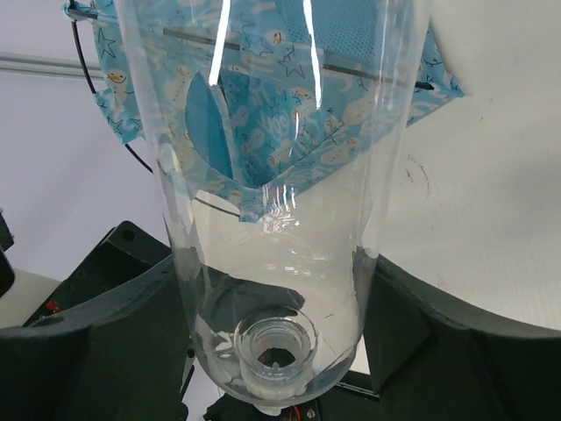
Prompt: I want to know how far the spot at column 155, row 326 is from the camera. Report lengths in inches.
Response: 3.5 in

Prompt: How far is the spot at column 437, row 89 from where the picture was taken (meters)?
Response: 0.279 m

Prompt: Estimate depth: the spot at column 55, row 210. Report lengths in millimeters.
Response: 725 mm

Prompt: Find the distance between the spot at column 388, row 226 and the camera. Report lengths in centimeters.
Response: 38.8 cm

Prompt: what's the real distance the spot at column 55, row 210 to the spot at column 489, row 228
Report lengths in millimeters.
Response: 791 mm

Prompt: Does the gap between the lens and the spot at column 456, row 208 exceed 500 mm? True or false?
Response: false

